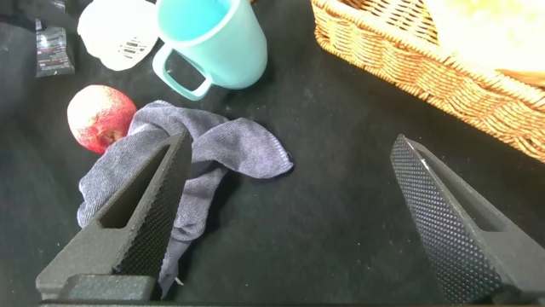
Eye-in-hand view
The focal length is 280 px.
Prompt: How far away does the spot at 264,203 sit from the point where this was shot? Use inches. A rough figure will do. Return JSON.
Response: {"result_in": 10}

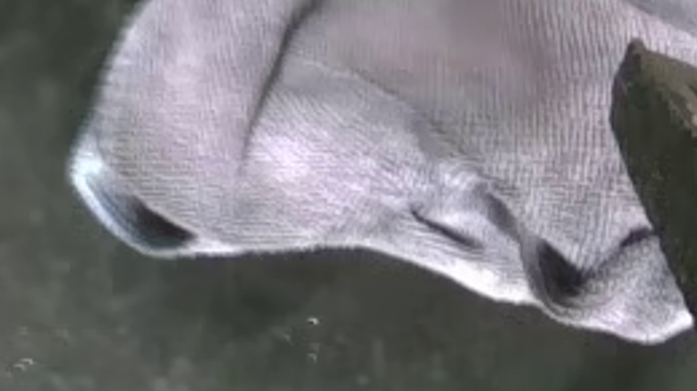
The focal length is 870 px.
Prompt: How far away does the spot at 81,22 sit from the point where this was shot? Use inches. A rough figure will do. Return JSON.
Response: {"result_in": 7}

